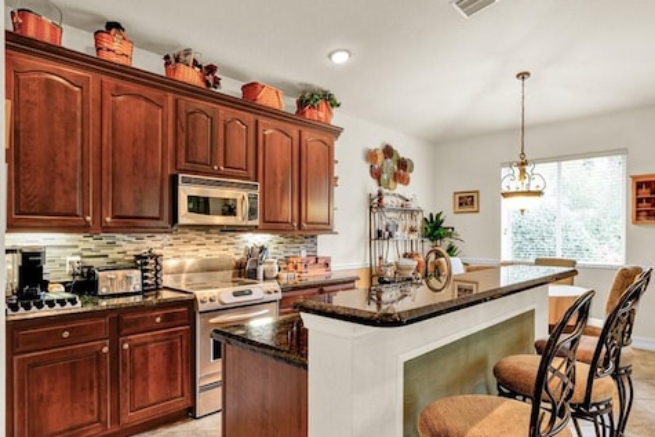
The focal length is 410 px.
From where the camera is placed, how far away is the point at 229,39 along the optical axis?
341 cm

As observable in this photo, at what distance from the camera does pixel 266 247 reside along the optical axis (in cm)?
407

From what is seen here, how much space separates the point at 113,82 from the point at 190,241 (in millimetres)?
1364

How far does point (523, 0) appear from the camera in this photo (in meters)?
3.25

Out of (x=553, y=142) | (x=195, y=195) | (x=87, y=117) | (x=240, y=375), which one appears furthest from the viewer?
(x=553, y=142)

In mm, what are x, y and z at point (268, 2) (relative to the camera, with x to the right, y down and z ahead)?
(-431, -1557, 3084)

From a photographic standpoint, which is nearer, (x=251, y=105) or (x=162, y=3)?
(x=162, y=3)

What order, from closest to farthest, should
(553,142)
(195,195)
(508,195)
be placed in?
(195,195), (508,195), (553,142)

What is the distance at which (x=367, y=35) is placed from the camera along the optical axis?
141 inches

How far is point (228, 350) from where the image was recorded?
64.5 inches

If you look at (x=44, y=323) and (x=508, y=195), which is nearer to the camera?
(x=44, y=323)

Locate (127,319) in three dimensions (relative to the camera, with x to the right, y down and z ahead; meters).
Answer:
(-1.27, 0.65, 2.58)

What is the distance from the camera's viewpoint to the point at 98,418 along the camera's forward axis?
2.43 m

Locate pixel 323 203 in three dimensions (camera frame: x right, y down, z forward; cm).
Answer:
(-4, -15, 431)

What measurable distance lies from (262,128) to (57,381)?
2.46 meters

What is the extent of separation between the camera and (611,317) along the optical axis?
147 cm

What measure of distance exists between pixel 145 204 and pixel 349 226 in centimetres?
266

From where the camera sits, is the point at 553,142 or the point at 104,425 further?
the point at 553,142

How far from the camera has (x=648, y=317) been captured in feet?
15.4

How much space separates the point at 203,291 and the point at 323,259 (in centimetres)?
179

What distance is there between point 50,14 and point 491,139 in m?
5.27

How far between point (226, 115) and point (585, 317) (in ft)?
9.69

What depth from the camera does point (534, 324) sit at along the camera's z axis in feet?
7.96
